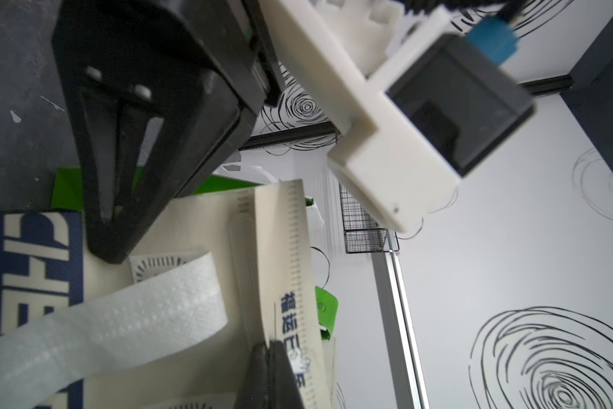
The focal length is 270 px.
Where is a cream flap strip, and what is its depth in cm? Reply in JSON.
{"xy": [127, 328], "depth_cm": 8.6}
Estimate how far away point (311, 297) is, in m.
0.098
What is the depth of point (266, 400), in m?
0.067
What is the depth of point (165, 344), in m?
0.086
